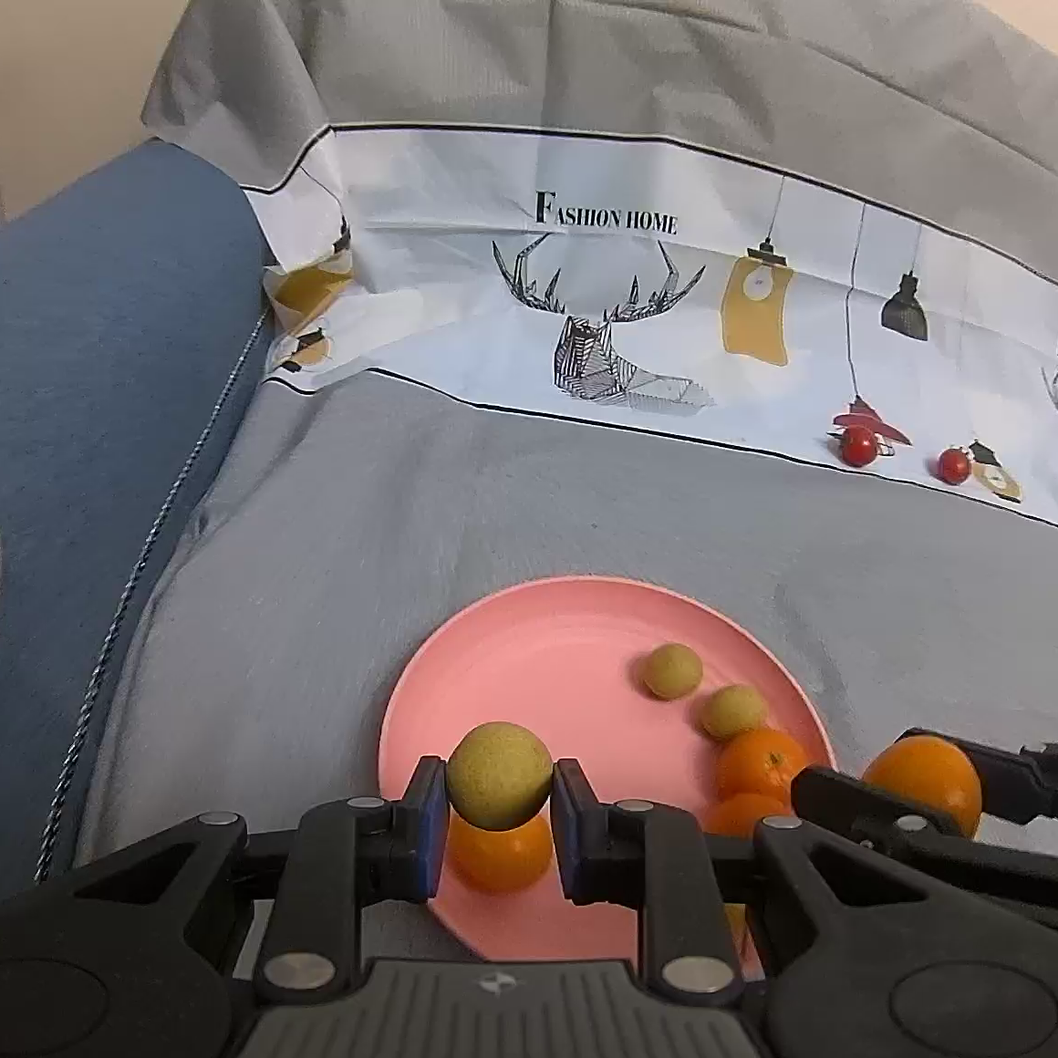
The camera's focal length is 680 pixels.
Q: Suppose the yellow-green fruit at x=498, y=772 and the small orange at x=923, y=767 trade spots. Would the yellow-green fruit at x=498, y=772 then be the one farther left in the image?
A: No.
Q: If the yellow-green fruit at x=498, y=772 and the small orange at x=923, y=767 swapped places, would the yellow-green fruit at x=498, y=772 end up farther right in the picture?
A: Yes.
